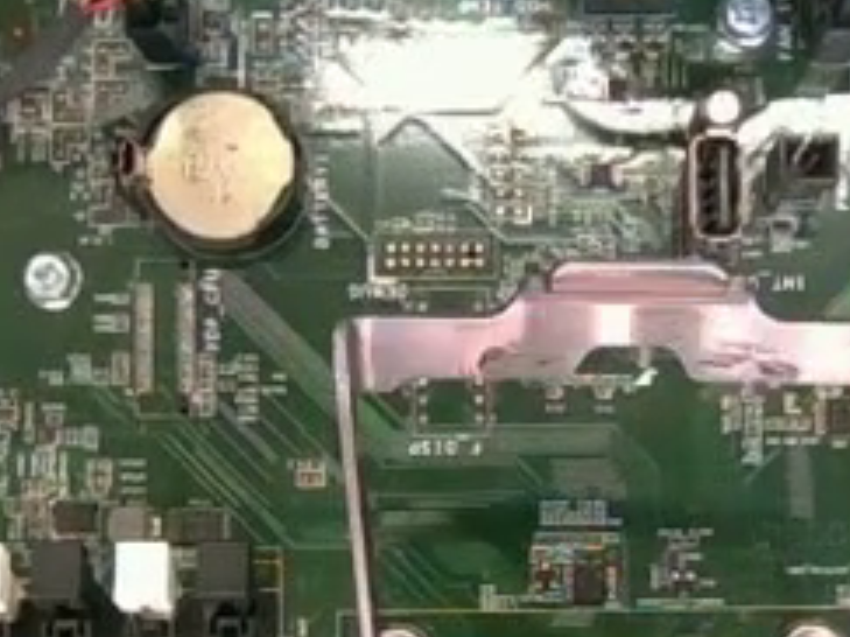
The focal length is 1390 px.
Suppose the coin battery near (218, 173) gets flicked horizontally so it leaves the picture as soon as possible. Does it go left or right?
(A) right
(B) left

B

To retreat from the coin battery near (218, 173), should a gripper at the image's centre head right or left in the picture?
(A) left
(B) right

B

